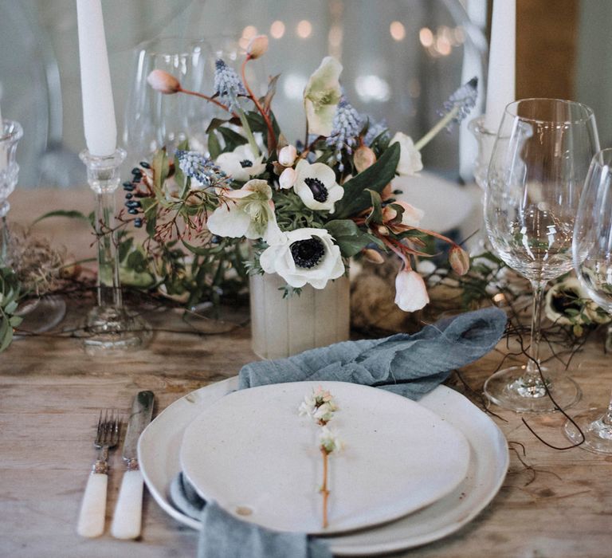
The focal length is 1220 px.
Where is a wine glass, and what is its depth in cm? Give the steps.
Location: (537, 225)
Opposite edges: (527, 410), (544, 99)
Size in the image = √((544 - 527)² + (410 - 99)²) = 311 px
True size ≈ 24.5 cm
Depth = focal length · true size / size in the image = 1220 · 24.5 / 311 = 96.1 cm
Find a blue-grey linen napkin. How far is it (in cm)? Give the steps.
Location: (356, 367)
Opposite edges: (198, 544), (495, 308)
Size in the image = √((495 - 198)² + (544 - 308)²) = 379 px
True size ≈ 30.5 cm
Depth = focal length · true size / size in the image = 1220 · 30.5 / 379 = 98.2 cm
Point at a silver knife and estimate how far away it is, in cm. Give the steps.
Location: (133, 474)
Opposite edges: (123, 538), (143, 391)
Size in the image = √((143 - 123)² + (538 - 391)²) = 148 px
True size ≈ 10.5 cm
Depth = focal length · true size / size in the image = 1220 · 10.5 / 148 = 86.6 cm
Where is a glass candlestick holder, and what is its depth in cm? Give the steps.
Location: (110, 297)
Opposite edges: (100, 157), (116, 350)
Size in the image = √((116 - 100)² + (350 - 157)²) = 194 px
True size ≈ 17.3 cm
Depth = focal length · true size / size in the image = 1220 · 17.3 / 194 = 108.8 cm
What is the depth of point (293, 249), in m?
0.972
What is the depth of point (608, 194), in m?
0.864
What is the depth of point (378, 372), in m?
0.977
